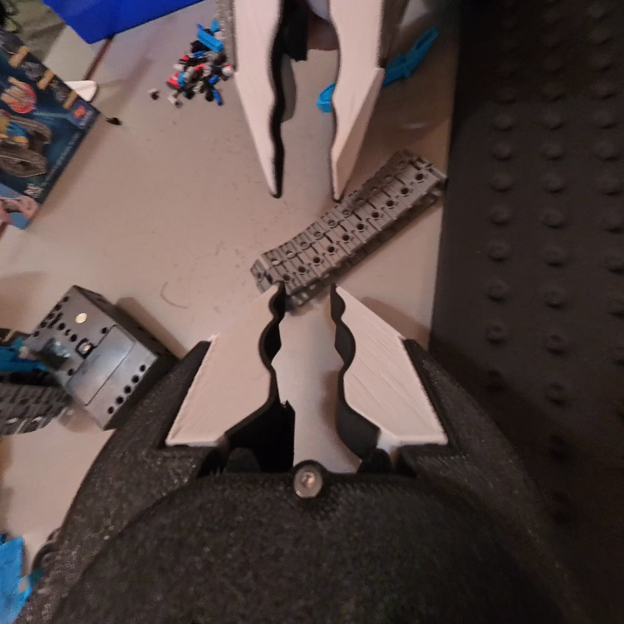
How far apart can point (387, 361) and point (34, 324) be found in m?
0.345

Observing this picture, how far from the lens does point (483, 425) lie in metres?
0.066

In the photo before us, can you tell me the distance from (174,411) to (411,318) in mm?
135

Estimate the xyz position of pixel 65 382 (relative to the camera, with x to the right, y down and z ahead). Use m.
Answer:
(-0.171, 0.049, 0.182)

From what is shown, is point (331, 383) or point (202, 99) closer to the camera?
point (331, 383)

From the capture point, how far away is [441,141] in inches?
7.52

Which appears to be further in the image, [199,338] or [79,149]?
[79,149]

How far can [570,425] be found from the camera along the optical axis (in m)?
0.108

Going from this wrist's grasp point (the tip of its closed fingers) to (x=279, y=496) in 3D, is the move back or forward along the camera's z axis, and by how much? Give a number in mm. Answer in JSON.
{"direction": "back", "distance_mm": 103}

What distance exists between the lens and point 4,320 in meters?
0.274

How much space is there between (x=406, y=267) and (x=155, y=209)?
0.246m

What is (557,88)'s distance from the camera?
0.510 ft

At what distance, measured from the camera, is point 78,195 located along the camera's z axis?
1.005ft

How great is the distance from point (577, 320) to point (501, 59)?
0.588 ft

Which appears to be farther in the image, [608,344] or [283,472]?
[283,472]

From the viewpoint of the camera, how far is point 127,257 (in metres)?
0.250

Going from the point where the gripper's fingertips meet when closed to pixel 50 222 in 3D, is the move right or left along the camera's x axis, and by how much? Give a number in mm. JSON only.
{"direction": "left", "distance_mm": 305}

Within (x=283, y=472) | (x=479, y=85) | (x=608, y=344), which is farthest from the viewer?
(x=479, y=85)

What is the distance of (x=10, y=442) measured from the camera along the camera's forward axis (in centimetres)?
22.1

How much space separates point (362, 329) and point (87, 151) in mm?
435

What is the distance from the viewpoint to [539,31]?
0.171 meters

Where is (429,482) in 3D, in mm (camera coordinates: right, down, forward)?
(24, 36, 54)

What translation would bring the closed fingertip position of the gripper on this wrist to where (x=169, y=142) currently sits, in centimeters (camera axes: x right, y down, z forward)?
(-15.6, -17.1, 13.4)

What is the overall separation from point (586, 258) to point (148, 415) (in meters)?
0.190

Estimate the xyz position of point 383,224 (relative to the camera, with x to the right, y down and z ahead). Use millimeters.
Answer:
(46, -56, 168)

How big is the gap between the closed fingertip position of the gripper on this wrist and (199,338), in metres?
0.104

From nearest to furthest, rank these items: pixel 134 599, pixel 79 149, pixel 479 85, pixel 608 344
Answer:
pixel 134 599 → pixel 608 344 → pixel 479 85 → pixel 79 149
